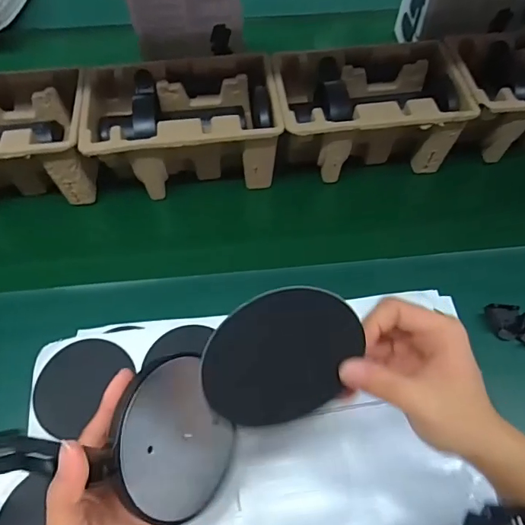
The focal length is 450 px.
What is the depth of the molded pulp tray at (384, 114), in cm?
58.0
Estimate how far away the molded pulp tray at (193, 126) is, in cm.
56.5
